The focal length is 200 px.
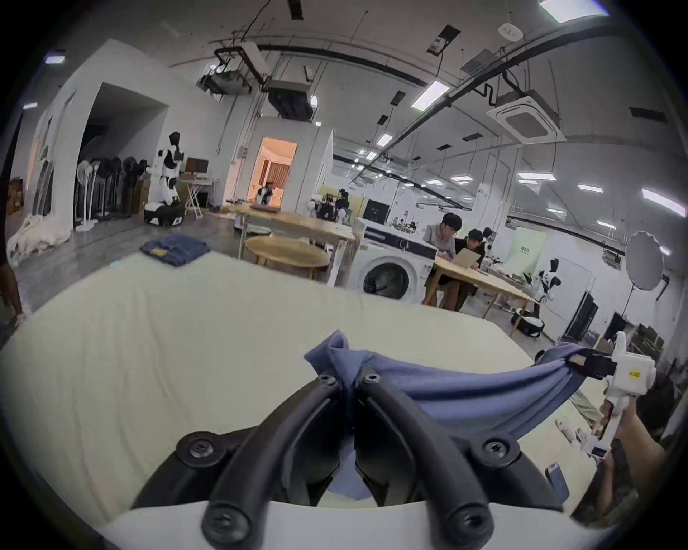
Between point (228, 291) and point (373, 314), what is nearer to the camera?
point (228, 291)

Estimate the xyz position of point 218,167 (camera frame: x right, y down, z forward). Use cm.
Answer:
(-344.7, -298.7, 440.6)

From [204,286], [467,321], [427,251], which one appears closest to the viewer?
[204,286]

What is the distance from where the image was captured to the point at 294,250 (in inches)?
68.78

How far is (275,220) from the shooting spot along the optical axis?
1.299 meters

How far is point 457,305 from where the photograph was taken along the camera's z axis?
2.270 m

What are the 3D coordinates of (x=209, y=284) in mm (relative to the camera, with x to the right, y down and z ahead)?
(-455, 30, 591)

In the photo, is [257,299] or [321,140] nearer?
[257,299]

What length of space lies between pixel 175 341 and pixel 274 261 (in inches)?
44.88

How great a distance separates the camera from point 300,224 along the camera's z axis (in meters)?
1.339

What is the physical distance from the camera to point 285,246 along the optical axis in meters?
1.773

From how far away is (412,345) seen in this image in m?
0.650

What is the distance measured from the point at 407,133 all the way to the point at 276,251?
5.771 meters

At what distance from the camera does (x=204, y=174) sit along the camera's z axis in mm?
3978

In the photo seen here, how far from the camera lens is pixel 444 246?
83.93 inches

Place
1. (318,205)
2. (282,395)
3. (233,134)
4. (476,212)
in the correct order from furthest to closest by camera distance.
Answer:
1. (476,212)
2. (233,134)
3. (318,205)
4. (282,395)

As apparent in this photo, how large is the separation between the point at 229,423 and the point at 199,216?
4.621m

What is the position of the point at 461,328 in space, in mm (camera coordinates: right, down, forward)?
(589, 266, 896)

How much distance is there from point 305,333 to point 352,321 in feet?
0.658

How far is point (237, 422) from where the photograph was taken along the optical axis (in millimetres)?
246

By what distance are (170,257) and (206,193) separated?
5.019 meters

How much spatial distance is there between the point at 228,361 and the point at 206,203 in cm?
543.5

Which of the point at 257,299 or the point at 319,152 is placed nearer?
the point at 257,299
